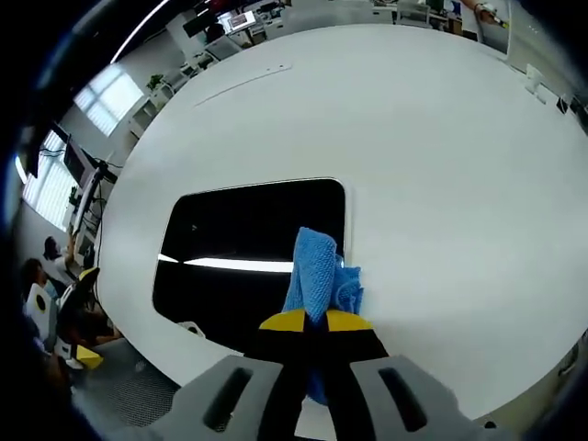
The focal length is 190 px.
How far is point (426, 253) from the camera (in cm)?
12.3
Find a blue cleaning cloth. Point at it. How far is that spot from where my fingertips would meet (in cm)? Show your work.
Where the fingertips would meet: pixel (319, 303), depth ~ 12.8 cm
Blue cleaning cloth: pixel (323, 285), depth ~ 9.9 cm
Forward = object depth - fingertip depth = 9.9 - 12.8 = -2.9 cm
Right of the fingertips ~ 0.0 cm
Down from the fingertips ~ -2.3 cm
Straight-line distance = sqrt(forward**2 + right**2 + down**2) = sqrt((-2.9)**2 + 0.0**2 + (-2.3)**2) = 3.7 cm
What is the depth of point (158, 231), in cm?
21.4
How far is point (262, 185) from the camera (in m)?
0.19
